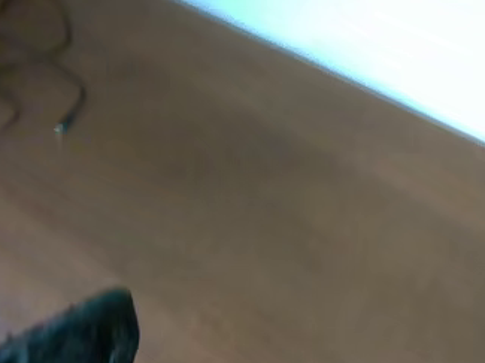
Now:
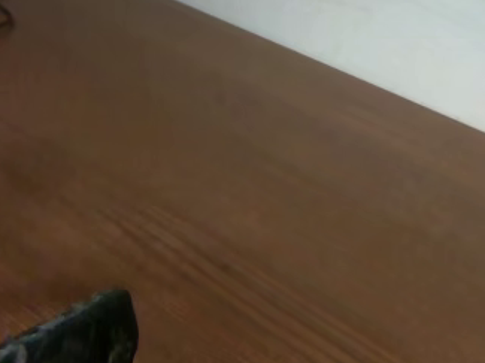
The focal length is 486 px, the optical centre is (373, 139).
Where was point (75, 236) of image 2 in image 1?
[174, 328]
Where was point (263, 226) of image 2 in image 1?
[293, 297]
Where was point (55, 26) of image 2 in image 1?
[116, 88]
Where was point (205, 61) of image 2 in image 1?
[239, 104]
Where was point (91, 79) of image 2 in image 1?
[155, 155]
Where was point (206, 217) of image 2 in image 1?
[254, 295]
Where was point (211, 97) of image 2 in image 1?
[247, 154]
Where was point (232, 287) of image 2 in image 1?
[275, 357]
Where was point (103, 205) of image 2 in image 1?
[186, 296]
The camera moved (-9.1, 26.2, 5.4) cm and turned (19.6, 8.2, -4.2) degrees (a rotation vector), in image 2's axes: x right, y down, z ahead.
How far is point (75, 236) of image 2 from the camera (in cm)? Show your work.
Same point in image 1: (174, 328)
Lens distortion: small
Without the rotation = (174, 328) rotated by (-19.6, -8.2, 4.2) degrees = (0, 565)
Disparity in y = 565 − 236 = 329 px
Pixels from centre = 565 − 139 = 426 px
Depth = (focal length × move down − pixels from centre × move ahead) ÷ disparity = (486 × 26.2 − 426 × 5.4) ÷ 329 = (12733.2 − 2300.4) ÷ 329 = 10432.8 ÷ 329 = 31.7 cm
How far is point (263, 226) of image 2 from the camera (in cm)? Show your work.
Same point in image 1: (293, 297)
Lens distortion: small
Without the rotation = (293, 297) rotated by (-19.6, -8.2, 4.2) degrees = (173, 514)
Disparity in y = 514 − 226 = 288 px
Pixels from centre = 514 − 139 = 375 px
Depth = (focal length × move down − pixels from centre × move ahead) ÷ disparity = (486 × 26.2 − 375 × 5.4) ÷ 288 = (12733.2 − 2025) ÷ 288 = 10708.2 ÷ 288 = 37.2 cm
